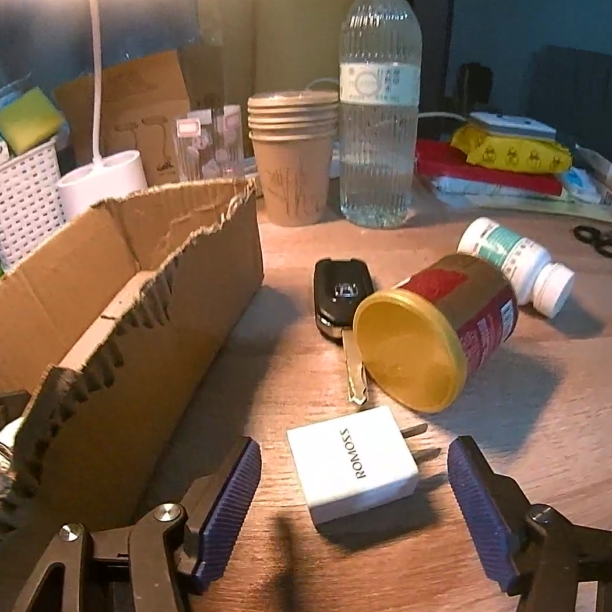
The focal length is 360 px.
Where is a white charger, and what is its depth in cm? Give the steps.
Pixel: (352, 472)
Opposite edges: (299, 478), (408, 448)
Size in pixels = sqrt((408 - 299)**2 + (478 - 448)**2) = 113 px
Physical size ~ 4.0 cm
Depth = focal length * physical size / size in pixels = 360 * 4.0 / 113 = 12.7 cm
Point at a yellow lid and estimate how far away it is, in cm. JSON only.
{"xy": [429, 338], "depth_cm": 13.1}
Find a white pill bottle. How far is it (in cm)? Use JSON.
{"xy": [516, 257], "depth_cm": 20.0}
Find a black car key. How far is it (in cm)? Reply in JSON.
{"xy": [341, 297], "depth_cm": 19.7}
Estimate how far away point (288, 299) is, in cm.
22.0
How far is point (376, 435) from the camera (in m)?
0.13
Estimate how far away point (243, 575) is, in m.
0.11
